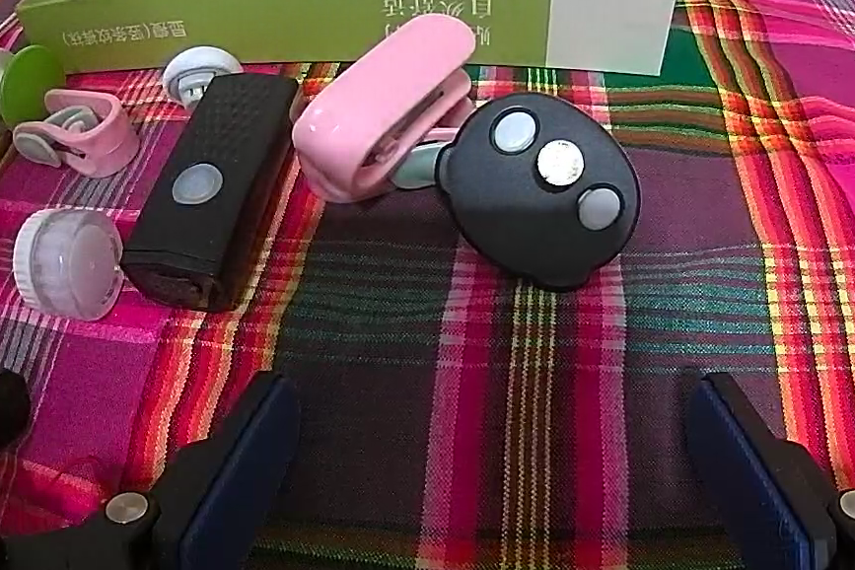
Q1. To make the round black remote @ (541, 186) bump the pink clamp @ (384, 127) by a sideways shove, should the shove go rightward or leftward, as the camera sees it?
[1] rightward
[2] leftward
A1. [2]

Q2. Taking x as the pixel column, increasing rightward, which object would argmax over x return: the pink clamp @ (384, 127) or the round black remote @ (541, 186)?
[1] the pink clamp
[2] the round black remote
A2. [2]

